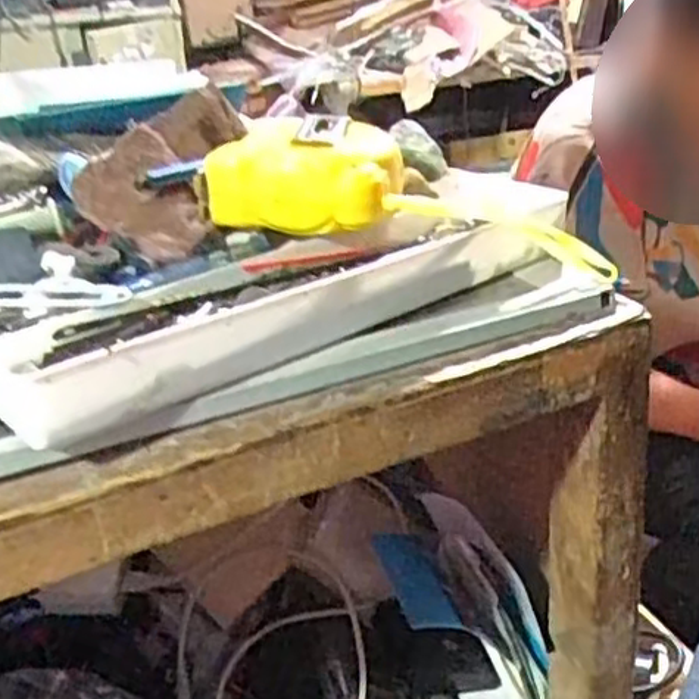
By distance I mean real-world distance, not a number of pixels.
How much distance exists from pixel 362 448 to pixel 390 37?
206.9 cm

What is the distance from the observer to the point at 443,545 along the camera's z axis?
24.53 inches

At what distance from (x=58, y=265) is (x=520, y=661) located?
1.262 ft

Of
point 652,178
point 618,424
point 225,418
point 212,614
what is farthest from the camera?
point 652,178

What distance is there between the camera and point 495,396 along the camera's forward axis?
1.177ft

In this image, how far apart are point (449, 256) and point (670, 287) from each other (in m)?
0.723

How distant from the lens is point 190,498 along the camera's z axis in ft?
1.043

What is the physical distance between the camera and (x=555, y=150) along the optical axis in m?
0.994

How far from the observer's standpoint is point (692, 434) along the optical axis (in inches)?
37.91

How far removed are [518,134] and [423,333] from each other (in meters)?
2.132

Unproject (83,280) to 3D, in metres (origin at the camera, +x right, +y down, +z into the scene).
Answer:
(-0.106, -0.028, 0.357)

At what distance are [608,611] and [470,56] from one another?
184.3 centimetres

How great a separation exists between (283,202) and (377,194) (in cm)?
4.1

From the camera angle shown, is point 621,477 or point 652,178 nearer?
point 621,477

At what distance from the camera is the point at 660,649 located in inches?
33.61

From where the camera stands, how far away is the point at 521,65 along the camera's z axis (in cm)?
218.5

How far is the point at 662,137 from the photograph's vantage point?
114.3 centimetres

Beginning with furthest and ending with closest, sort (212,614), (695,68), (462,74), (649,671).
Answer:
1. (462,74)
2. (695,68)
3. (649,671)
4. (212,614)

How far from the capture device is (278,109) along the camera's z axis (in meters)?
2.348

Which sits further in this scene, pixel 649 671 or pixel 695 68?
pixel 695 68

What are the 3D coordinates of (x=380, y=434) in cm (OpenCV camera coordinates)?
(1.2, 3.3, 34.1)

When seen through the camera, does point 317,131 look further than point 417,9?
No

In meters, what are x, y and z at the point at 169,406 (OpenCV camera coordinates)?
(-0.064, 0.020, 0.321)
